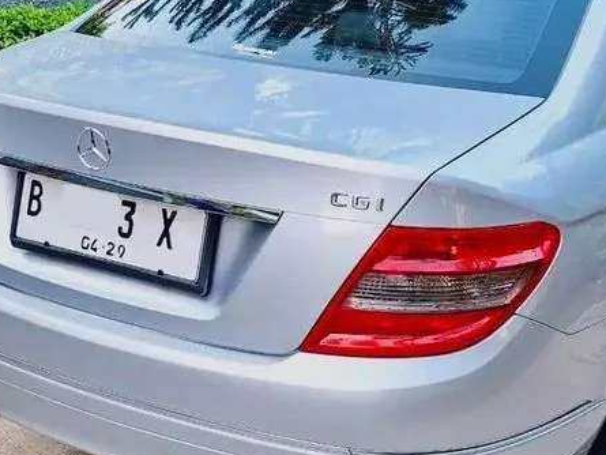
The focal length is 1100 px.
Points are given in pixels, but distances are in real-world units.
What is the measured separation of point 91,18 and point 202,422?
139 cm

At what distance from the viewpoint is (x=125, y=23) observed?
2.94 m

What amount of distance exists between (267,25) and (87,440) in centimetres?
108

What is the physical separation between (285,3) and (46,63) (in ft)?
1.97

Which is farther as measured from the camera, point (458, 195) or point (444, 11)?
point (444, 11)

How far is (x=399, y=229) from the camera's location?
194 centimetres

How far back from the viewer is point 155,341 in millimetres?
2148

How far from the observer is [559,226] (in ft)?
6.80

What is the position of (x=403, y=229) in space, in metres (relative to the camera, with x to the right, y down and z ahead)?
(0.18, 0.00, 1.95)

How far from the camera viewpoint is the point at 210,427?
2.10 meters

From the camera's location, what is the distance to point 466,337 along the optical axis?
6.53 ft

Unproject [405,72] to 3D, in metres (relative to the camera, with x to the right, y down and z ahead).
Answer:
(0.23, -0.34, 2.43)

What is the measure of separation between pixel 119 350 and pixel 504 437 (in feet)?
2.52

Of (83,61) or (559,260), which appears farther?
(83,61)

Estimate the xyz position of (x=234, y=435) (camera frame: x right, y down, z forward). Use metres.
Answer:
(-0.13, 0.39, 2.08)

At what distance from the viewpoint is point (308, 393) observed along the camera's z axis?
2000mm

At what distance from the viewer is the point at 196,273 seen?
211 cm

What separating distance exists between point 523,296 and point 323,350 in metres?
0.39

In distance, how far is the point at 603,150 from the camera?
2.31 metres

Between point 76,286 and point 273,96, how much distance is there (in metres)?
0.55
